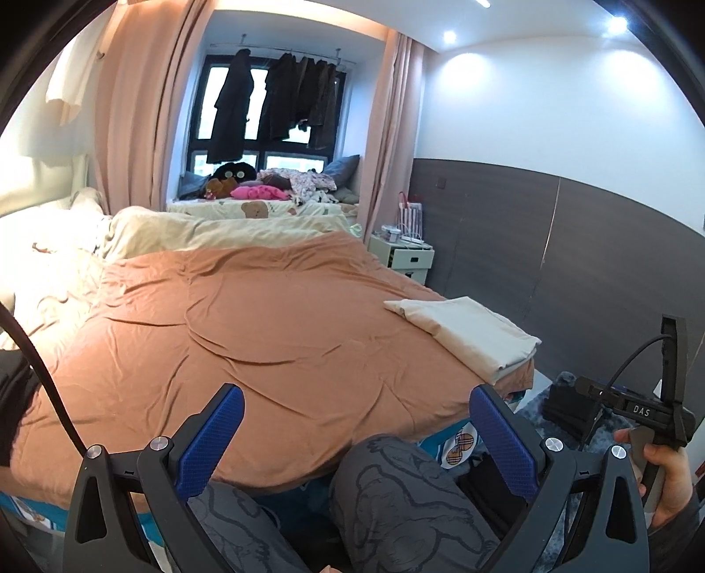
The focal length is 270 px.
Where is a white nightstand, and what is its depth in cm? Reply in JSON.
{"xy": [412, 259], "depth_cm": 190.7}
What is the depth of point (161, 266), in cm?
87.5
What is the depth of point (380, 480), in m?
0.269
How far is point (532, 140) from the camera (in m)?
1.159
